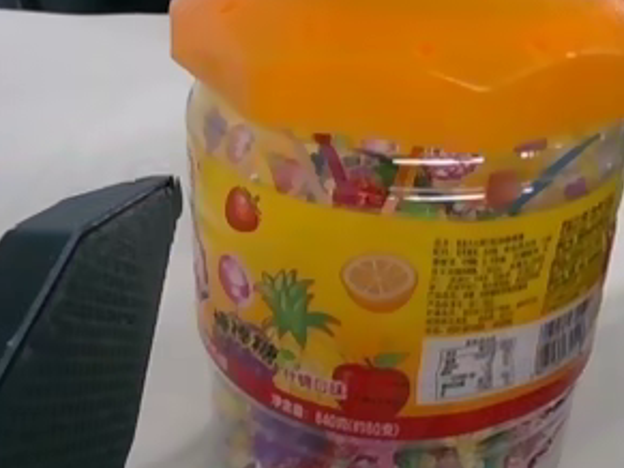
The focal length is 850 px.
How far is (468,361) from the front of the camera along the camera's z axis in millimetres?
220

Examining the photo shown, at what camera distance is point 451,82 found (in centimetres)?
17.9

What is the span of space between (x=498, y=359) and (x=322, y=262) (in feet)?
0.181

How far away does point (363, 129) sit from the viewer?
18.7 centimetres

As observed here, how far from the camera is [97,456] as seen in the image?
0.079 meters

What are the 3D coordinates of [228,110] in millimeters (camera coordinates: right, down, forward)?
(-20, -30, 207)

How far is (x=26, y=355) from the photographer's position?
0.219ft

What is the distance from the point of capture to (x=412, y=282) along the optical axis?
0.206 meters

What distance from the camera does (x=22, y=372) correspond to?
0.217 feet

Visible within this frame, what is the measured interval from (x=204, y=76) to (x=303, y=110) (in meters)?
0.034

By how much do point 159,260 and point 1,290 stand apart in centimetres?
2.6

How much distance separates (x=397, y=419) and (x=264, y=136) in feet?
0.285

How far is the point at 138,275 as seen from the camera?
8.9cm

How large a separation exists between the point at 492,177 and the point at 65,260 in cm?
13.4

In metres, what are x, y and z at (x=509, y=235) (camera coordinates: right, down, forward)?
(0.047, 0.000, 0.200)

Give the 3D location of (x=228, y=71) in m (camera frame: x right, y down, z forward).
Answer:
(-0.019, -0.038, 0.199)

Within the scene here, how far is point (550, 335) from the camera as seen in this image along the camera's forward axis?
22.6cm
